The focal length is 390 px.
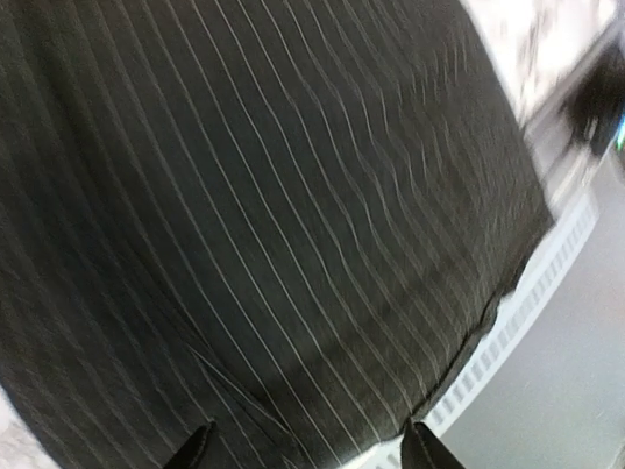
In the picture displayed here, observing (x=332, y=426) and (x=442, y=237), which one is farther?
(x=442, y=237)

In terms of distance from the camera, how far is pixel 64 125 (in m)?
0.15

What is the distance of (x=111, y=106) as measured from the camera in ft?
0.52

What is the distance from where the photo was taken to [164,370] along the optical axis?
0.554 ft

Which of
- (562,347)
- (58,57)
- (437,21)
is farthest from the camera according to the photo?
(562,347)

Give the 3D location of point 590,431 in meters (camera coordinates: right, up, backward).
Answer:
(0.323, -0.225, -0.336)

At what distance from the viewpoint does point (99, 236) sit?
15.9 centimetres

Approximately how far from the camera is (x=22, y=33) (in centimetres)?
13.8

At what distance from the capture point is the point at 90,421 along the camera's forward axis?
0.505 ft

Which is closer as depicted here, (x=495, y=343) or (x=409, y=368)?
(x=409, y=368)

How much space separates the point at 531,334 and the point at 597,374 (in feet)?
0.53

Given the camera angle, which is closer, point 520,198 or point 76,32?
point 76,32

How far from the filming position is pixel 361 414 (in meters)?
0.18

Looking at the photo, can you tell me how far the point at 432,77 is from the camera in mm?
218

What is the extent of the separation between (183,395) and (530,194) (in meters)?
0.26

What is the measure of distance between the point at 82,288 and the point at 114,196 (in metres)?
0.04

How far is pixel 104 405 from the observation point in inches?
6.18

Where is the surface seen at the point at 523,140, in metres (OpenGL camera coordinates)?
(0.153, 0.069, -0.251)

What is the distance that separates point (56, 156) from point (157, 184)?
5.1 cm

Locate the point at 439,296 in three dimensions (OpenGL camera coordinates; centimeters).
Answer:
(7.1, -3.4, -21.1)

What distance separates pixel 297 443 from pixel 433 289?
4.39 inches

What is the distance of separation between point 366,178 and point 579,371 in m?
0.30

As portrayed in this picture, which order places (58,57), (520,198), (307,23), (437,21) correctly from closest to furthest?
(58,57) < (307,23) < (437,21) < (520,198)
